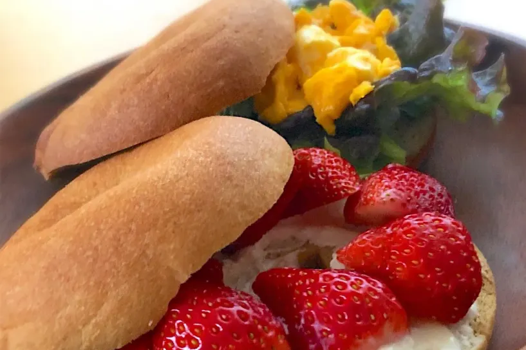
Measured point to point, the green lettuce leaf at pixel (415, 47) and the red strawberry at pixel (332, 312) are 5.0 in apart.
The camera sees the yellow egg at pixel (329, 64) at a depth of 13.2 in.
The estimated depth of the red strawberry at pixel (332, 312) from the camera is 10.4 in.
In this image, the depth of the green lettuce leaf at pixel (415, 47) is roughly 14.1 in.
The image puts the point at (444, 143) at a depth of 14.6 in.
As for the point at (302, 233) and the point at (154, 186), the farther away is the point at (302, 233).
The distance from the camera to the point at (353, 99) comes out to 13.1 in.
